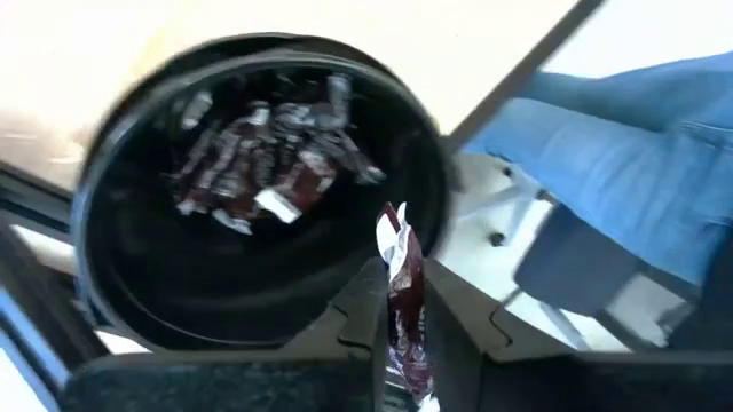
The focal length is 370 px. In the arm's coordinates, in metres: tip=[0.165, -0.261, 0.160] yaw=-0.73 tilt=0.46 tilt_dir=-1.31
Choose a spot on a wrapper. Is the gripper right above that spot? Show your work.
Wrapper: pixel (395, 234)
Spot straight below the gripper: (287, 107)
Error right in the image ≈ 0.000 m
Error up in the image ≈ 0.011 m, after correcting for the viewing angle (in raw pixels, the point is below the landing spot)
Image right, in the arm's axes = (cos(yaw), sin(yaw)) = (cos(-0.73), sin(-0.73)) = (0.745, -0.667)
Image up, in the arm's axes = (-sin(yaw), cos(yaw)) = (0.667, 0.745)
Move = error right × image right + error up × image up = 0.000 × (0.745, -0.667) + 0.011 × (0.667, 0.745) = (0.007, 0.008) m
Target = tip + move = (0.165, -0.261) + (0.007, 0.008) = (0.172, -0.253) m
Length of the move = √(0.007² + 0.008²) = 0.011 m
Lined up (within 0.02 m)? 0.011 < 0.02, so yes
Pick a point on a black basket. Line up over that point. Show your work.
Black basket: pixel (139, 287)
Spot straight below the gripper: (287, 107)
Error right in the image ≈ -0.084 m
Error up in the image ≈ -0.027 m
Image right, in the arm's axes = (cos(yaw), sin(yaw)) = (cos(-0.73), sin(-0.73)) = (0.745, -0.667)
Image up, in the arm's axes = (-sin(yaw), cos(yaw)) = (0.667, 0.745)
Move = error right × image right + error up × image up = -0.084 × (0.745, -0.667) + (-0.027) × (0.667, 0.745) = (-0.081, 0.036) m
Target = tip + move = (0.165, -0.261) + (-0.081, 0.036) = (0.084, -0.225) m
Length of the move = √((-0.081)² + 0.036²) = 0.089 m
Lined up already (within 0.02 m)? 0.089 ≥ 0.02, so no
